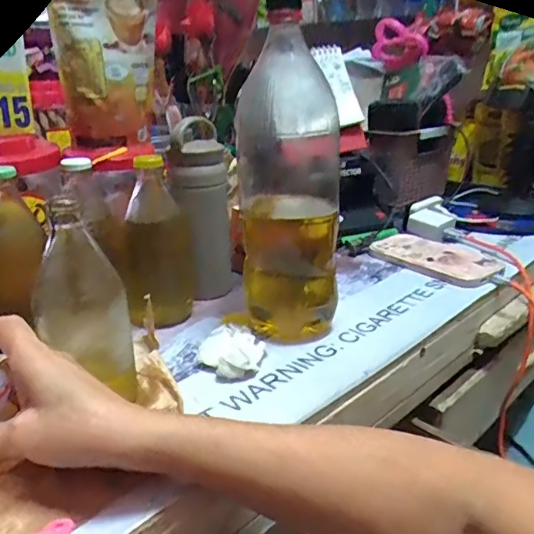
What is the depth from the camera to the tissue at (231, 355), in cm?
48.6
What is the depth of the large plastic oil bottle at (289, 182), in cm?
49.9
